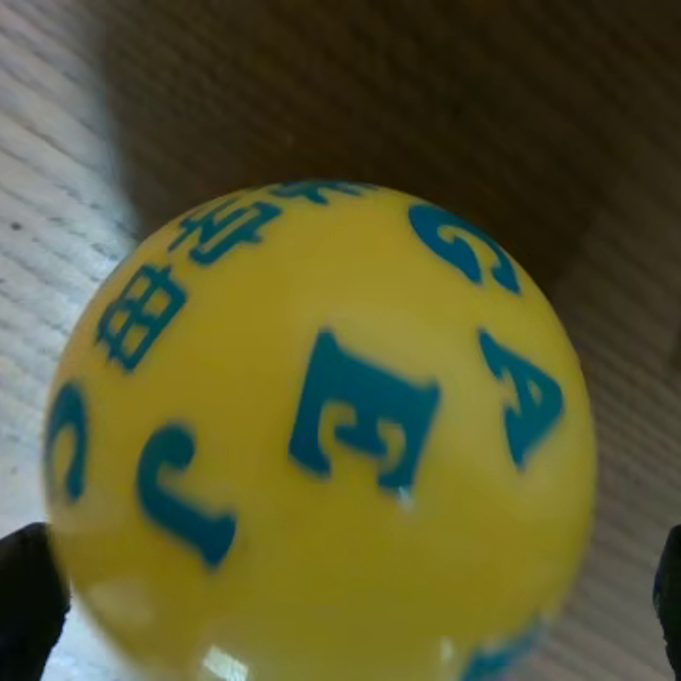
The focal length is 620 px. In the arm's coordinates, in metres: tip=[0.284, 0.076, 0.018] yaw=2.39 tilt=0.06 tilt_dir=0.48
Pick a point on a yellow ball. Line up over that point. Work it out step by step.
Yellow ball: pixel (320, 445)
Going straight down, the gripper lands at: (350, 436)
Error right in the picture ≈ -0.002 m
Error up in the picture ≈ 0.043 m
Picture right, in the arm's axes = (cos(yaw), sin(yaw)) = (cos(2.39), sin(2.39)) = (-0.731, 0.683)
Picture up, in the arm's axes = (-sin(yaw), cos(yaw)) = (-0.683, -0.731)
Move = error right × picture right + error up × picture up = -0.002 × (-0.731, 0.683) + 0.043 × (-0.683, -0.731) = (-0.028, -0.033) m
Goal = tip + move = (0.284, 0.076) + (-0.028, -0.033) = (0.256, 0.043) m
Distance to move = √((-0.028)² + (-0.033)²) = 0.043 m
Already lined up (within 0.02 m)? 0.043 ≥ 0.02, so no
